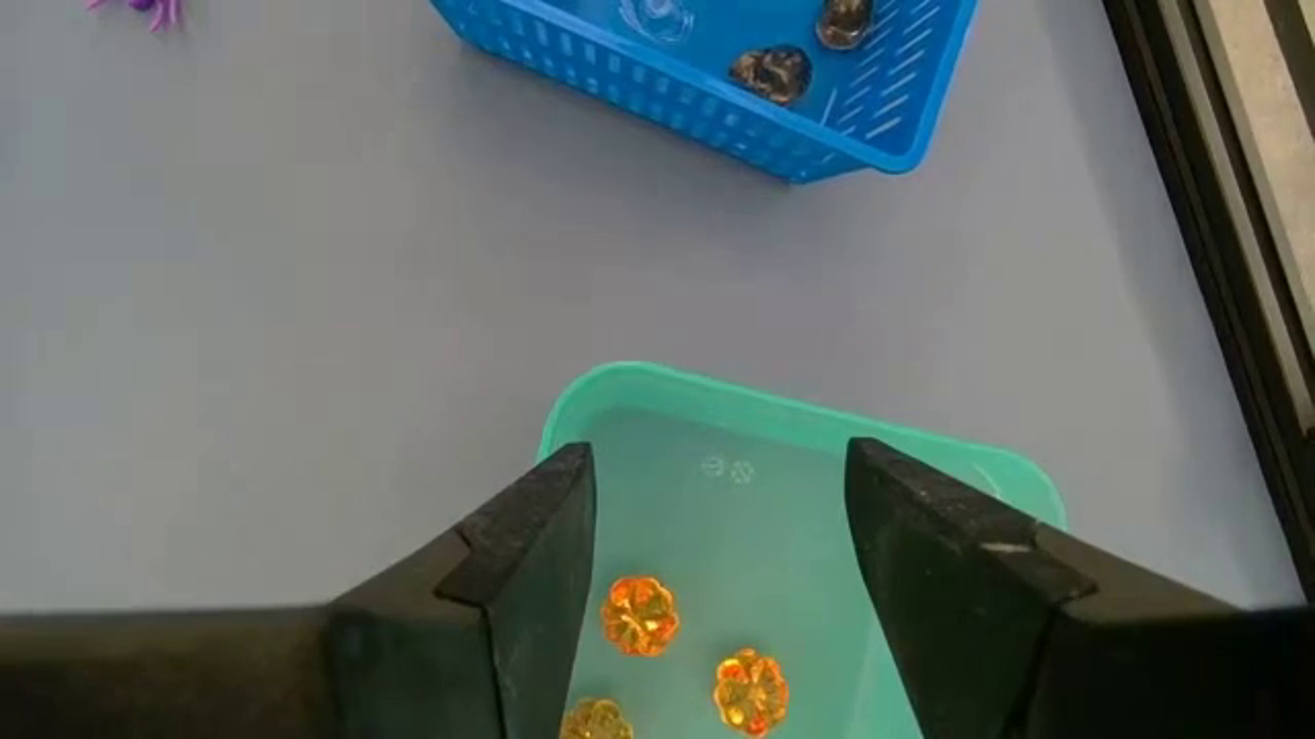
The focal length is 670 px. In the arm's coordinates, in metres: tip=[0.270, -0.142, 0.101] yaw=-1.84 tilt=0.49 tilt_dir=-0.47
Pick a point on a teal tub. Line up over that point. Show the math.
Teal tub: pixel (824, 462)
Spot straight below the gripper: (653, 470)
Offset right in the image ≈ 0.056 m
Offset up in the image ≈ 0.002 m
Image right, in the arm's axes = (cos(yaw), sin(yaw)) = (cos(-1.84), sin(-1.84)) = (-0.266, -0.964)
Image up, in the arm's axes = (-sin(yaw), cos(yaw)) = (0.964, -0.266)
Move = offset right × image right + offset up × image up = 0.056 × (-0.266, -0.964) + 0.002 × (0.964, -0.266) = (-0.013, -0.055) m
Goal = tip + move = (0.270, -0.142) + (-0.013, -0.055) = (0.257, -0.197) m
Length of the move = √((-0.013)² + (-0.055)²) = 0.057 m
Already lined up (within 0.02 m)? 0.057 ≥ 0.02, so no
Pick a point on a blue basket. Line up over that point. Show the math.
Blue basket: pixel (679, 93)
Spot straight below the gripper: (653, 470)
Offset right in the image ≈ 0.002 m
Offset up in the image ≈ 0.101 m
Image right, in the arm's axes = (cos(yaw), sin(yaw)) = (cos(-1.84), sin(-1.84)) = (-0.266, -0.964)
Image up, in the arm's axes = (-sin(yaw), cos(yaw)) = (0.964, -0.266)
Move = offset right × image right + offset up × image up = 0.002 × (-0.266, -0.964) + 0.101 × (0.964, -0.266) = (0.097, -0.029) m
Goal = tip + move = (0.270, -0.142) + (0.097, -0.029) = (0.367, -0.171) m
Length of the move = √(0.097² + (-0.029)²) = 0.101 m
Already lined up (within 0.02 m)? 0.101 ≥ 0.02, so no
